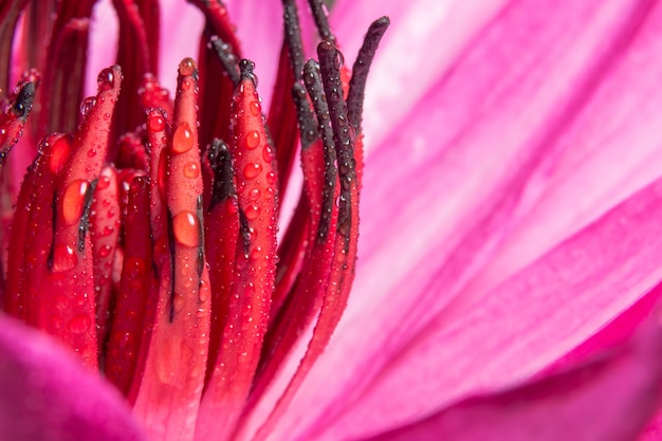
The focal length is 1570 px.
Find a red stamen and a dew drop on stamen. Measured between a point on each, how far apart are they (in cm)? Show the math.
Red stamen: at (105, 246), depth: about 9.3 cm
Dew drop on stamen: at (74, 201), depth: about 8.7 cm
Offset across the image: about 0.3 cm
Depth offset = 9.3 - 8.7 = 0.6 cm
Straight-line distance = sqrt(offset across the image^2 + depth offset^2) = sqrt(0.3^2 + 0.6^2) = 0.7 cm
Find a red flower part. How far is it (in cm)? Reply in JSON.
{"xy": [67, 230], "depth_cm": 8.7}
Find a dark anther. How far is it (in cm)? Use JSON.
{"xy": [338, 132], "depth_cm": 9.0}
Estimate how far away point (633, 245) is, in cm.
9.4
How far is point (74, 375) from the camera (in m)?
0.064
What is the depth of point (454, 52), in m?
0.122
